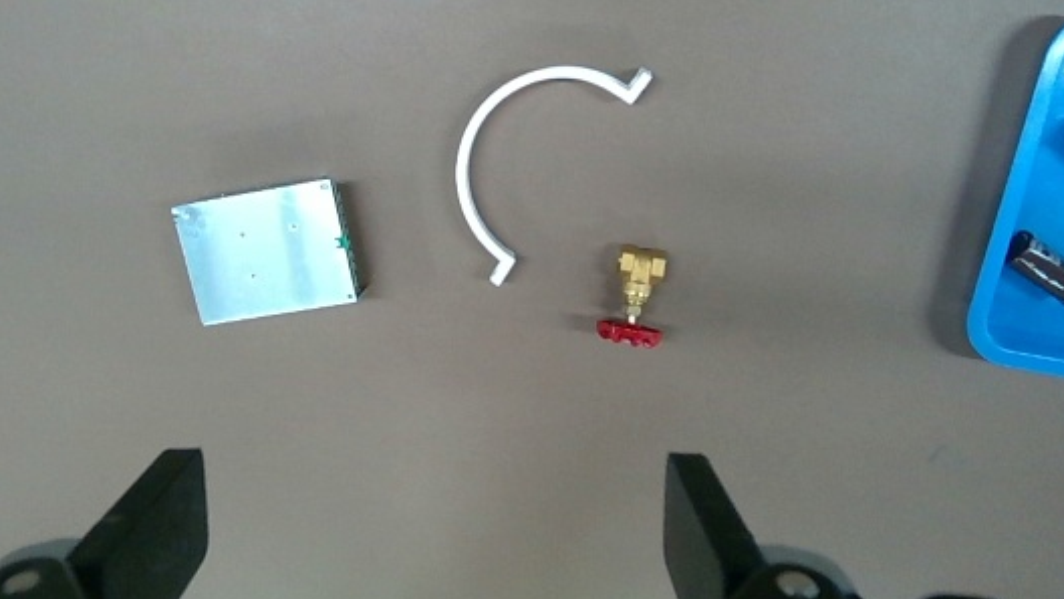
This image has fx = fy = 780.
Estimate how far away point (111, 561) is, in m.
0.12
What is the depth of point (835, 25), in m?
0.58
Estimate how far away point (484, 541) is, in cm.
68.0
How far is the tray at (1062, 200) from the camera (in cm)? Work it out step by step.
True span ≈ 23.4 cm
Edges: (1044, 59), (1044, 372)
Span in pixels = 372 - 59 = 313 px
Depth = focal length × true span / span in pixels = 780 × 23.4 / 313 = 58.3 cm
